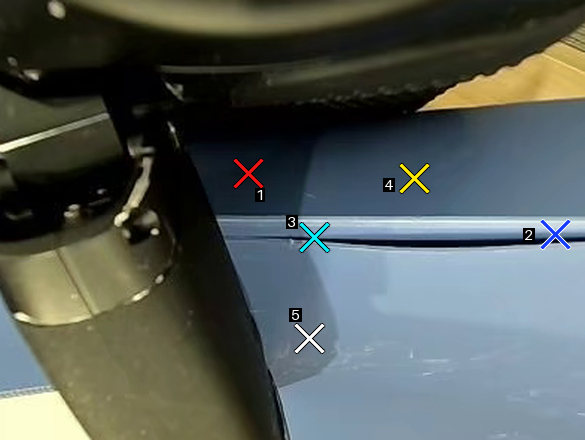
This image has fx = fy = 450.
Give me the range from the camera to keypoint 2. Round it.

9 cm

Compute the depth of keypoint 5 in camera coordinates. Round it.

10 cm

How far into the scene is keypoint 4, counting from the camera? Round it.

9 cm

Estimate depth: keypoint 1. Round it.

9 cm

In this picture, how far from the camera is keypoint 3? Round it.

8 cm

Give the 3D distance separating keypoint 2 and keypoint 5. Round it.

5 cm

